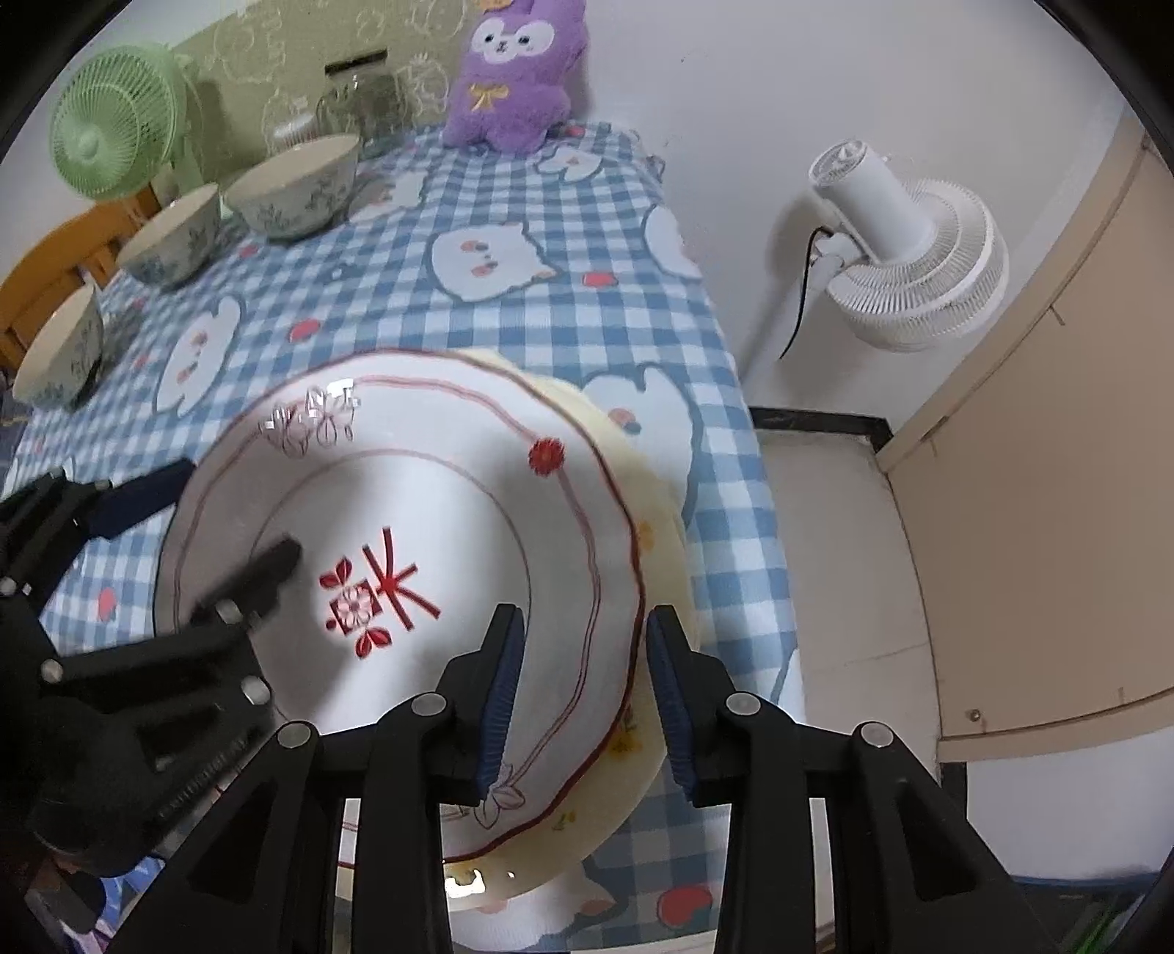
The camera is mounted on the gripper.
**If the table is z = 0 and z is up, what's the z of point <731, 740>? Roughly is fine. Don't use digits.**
ten centimetres

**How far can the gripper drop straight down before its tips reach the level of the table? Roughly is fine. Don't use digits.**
five centimetres

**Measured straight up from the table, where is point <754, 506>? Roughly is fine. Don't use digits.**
zero centimetres

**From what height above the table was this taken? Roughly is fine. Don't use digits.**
eighteen centimetres

